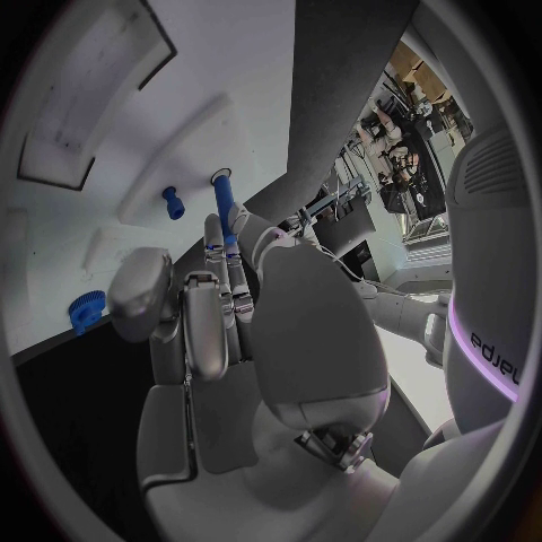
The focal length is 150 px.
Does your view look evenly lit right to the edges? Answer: No, the corners are dark around a round, wide-angle view.
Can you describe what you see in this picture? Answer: A grey robotic hand is reaching toward a pale surface with a few blue parts on it, and a cluttered workspace is visible in the background.
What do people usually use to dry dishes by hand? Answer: A dish towel.
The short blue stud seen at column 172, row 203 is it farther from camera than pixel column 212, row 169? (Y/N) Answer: N
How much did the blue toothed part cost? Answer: I can't tell from a photo.
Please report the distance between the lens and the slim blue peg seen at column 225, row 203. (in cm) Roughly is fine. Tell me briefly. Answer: Its depth is about 13 cm.
